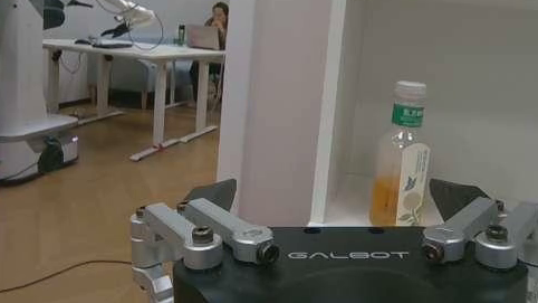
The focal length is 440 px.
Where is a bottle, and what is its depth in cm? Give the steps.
Position in the image: (403, 154)
Endpoints: (377, 152), (429, 158)
Size in pixels = sqrt((429 - 377)^2 + (158 - 152)^2) = 52 px
Physical size ≈ 6.9 cm
Distance from the camera = focal length * physical size / size in pixels = 440 * 6.9 / 52 = 58.4 cm
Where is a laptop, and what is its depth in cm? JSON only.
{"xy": [202, 37], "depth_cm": 437.9}
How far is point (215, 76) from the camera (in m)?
4.743
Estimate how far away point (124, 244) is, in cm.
188.8
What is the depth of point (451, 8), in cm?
75.6
